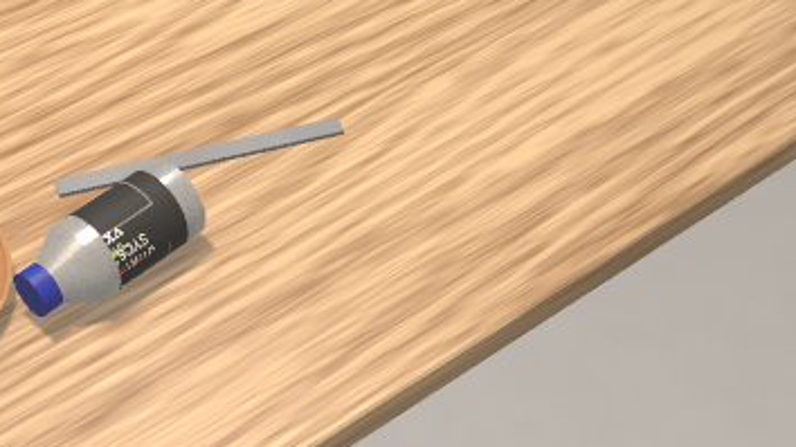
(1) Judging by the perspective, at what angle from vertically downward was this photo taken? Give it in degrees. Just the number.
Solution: 43
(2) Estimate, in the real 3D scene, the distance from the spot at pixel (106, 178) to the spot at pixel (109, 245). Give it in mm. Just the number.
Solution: 109
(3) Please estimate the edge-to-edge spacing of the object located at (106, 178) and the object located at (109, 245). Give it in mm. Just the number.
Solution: 27
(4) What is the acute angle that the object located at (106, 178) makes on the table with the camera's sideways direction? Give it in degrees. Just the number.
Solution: 22
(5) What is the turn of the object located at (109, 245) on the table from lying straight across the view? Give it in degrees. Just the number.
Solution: 48
